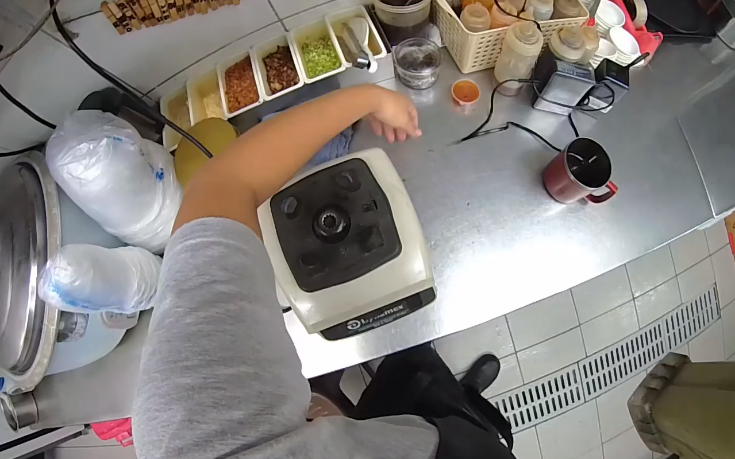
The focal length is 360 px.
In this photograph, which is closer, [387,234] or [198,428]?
[198,428]

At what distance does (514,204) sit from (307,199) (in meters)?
0.348

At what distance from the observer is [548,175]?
0.542 m

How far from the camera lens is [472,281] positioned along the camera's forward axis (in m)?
0.547

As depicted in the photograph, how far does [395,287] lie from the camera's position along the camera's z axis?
0.401m

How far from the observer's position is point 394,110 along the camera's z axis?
0.448 metres

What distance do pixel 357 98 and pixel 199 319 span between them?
30.8 cm

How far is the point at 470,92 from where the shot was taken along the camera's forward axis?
0.577m

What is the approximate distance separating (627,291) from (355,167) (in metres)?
1.375

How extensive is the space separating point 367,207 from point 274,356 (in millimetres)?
244

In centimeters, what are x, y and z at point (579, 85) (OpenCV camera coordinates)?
(33.4, -24.2, 45.8)

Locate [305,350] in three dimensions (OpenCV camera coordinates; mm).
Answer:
(-106, 204, 570)

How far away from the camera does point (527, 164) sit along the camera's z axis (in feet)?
1.844

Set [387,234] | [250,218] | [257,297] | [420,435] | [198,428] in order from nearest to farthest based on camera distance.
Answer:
[198,428] < [257,297] < [420,435] < [250,218] < [387,234]

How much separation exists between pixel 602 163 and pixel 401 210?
333mm

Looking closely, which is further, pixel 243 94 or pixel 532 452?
pixel 532 452

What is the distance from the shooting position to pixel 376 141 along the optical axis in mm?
600

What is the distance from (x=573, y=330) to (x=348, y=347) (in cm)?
110.0

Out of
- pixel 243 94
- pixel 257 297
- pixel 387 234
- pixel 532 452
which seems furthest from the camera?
pixel 532 452

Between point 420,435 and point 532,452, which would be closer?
point 420,435

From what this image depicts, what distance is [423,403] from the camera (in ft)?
1.512

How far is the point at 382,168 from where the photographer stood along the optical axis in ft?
1.378

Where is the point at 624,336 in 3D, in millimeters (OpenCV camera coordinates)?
(1100, 424, 1165)
